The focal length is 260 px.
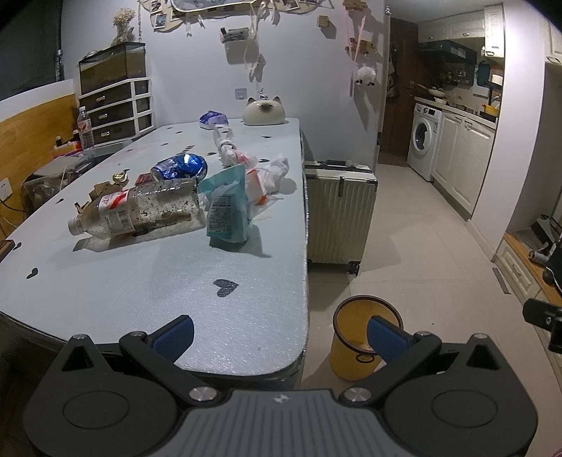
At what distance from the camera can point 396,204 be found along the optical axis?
2075mm

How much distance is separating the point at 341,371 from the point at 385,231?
115.1 centimetres

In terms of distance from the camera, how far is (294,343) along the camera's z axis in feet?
0.73

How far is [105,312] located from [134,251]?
112mm

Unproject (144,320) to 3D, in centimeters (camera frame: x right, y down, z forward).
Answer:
(-13.9, 6.5, 23.8)

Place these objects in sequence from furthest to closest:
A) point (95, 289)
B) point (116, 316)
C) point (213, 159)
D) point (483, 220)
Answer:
point (483, 220), point (213, 159), point (95, 289), point (116, 316)

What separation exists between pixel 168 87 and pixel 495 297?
2.19m

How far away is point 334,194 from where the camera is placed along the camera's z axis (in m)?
1.12

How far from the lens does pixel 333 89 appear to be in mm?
1024

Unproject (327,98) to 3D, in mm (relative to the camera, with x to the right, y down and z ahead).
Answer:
(220, -744, 1052)

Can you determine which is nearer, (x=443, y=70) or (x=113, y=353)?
(x=113, y=353)

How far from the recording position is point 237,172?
29.7cm

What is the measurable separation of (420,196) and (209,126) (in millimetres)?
2087

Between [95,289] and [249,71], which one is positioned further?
[249,71]

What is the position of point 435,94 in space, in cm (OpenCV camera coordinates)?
(178.8, -188.0, 219.8)

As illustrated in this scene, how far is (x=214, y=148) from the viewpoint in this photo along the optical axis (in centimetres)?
71.7

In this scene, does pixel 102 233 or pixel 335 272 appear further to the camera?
pixel 335 272

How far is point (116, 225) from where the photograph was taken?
0.34m

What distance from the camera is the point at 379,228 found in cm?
176.3

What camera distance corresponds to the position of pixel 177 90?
1041 mm

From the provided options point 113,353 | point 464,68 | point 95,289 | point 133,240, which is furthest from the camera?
point 464,68

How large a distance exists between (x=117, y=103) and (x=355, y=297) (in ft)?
4.32

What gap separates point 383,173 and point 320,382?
2.43 m
